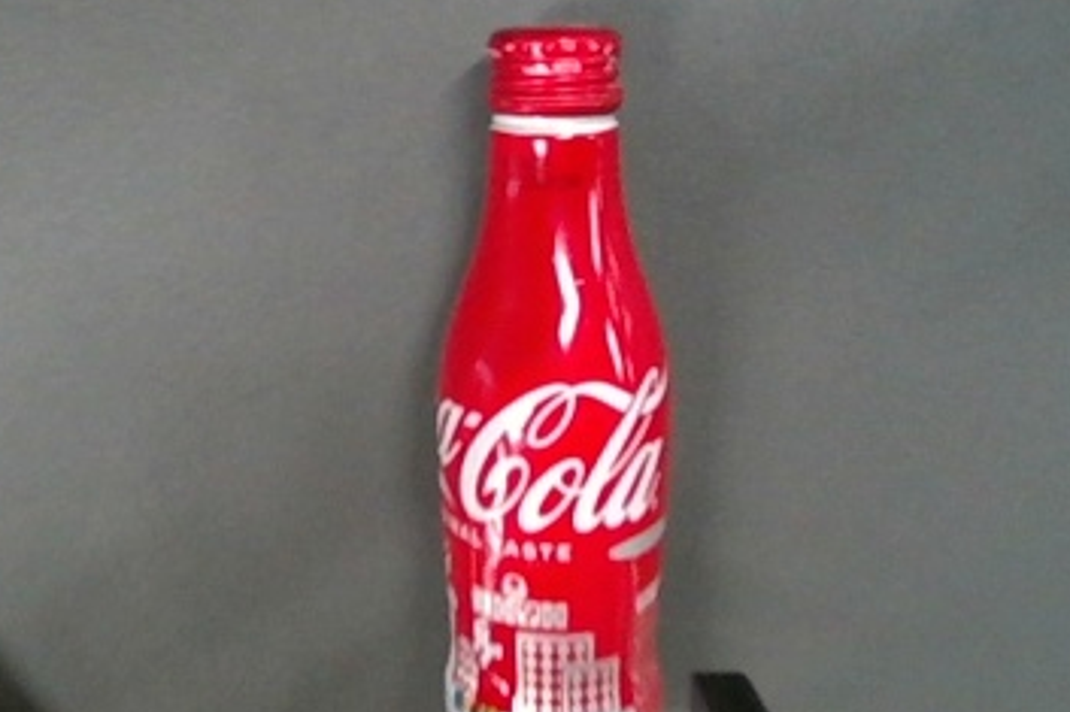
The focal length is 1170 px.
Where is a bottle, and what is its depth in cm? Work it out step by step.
Position in the image: (556, 407)
Edge pixels: (438, 442), (668, 442)
Span in the image = 668 - 438 = 230 px
Actual span ~ 4.9 cm
Distance = focal length * actual span / span in the image = 1170 * 4.9 / 230 = 24.9 cm
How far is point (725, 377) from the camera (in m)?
0.287
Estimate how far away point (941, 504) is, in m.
0.295
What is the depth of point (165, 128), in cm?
27.3
